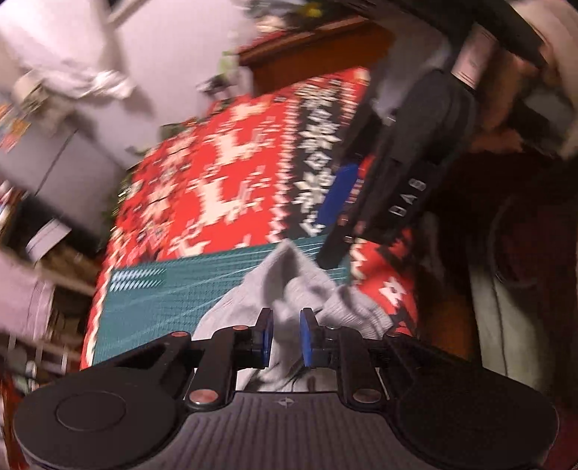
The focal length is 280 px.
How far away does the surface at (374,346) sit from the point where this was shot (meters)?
0.091 meters

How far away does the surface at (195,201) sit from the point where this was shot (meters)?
0.424 meters

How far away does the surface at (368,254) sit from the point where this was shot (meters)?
0.257 meters

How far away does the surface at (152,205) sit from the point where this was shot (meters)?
0.488 meters

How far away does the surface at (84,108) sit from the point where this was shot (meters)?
1.214 meters

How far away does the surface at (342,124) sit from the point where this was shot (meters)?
0.360 meters

